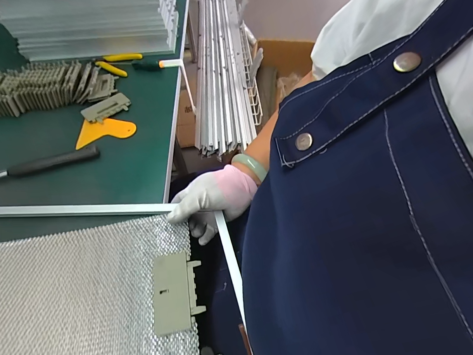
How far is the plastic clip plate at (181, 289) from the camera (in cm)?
29.5
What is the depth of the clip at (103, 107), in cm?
48.1
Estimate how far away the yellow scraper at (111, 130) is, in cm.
45.8
